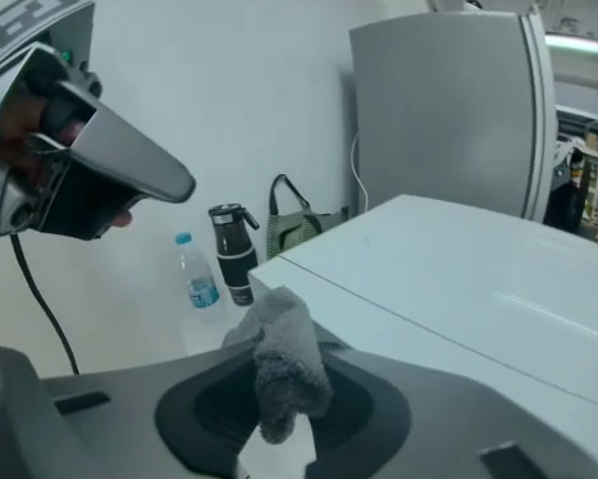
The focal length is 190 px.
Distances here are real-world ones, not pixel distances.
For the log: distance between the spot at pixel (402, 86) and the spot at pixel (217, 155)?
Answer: 21 in.
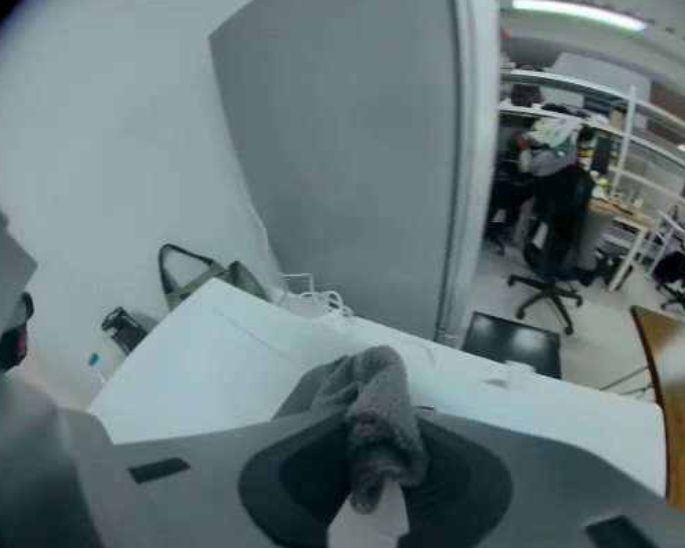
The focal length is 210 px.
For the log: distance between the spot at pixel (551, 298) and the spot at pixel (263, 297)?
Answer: 68 in.
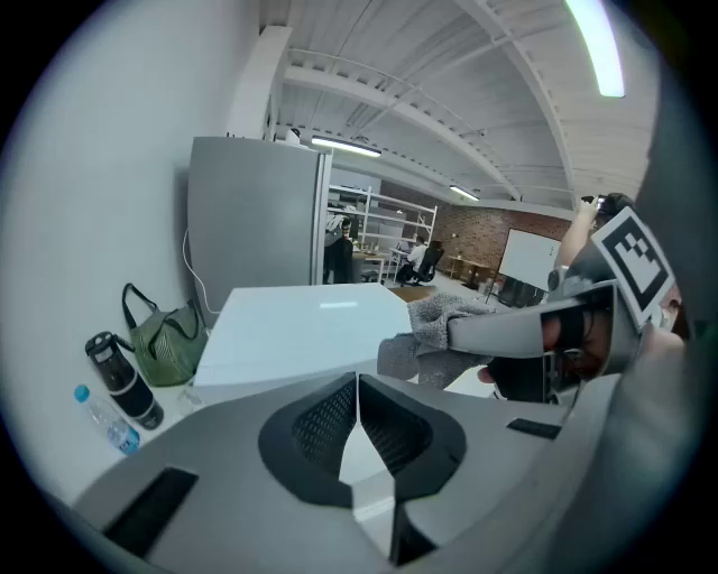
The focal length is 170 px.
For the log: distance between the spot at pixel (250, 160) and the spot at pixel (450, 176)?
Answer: 155 in.
